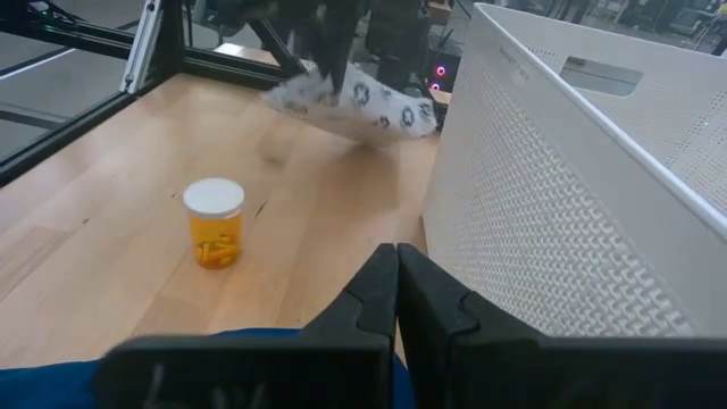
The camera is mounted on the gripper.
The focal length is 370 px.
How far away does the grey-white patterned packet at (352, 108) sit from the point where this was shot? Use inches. ~15 inches
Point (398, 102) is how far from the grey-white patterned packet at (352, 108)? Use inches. ~3 inches
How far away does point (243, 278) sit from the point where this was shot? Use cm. ~31 centimetres
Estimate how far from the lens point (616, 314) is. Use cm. ~12 centimetres
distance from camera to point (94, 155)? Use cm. ~40 centimetres
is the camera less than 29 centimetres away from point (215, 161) Nope
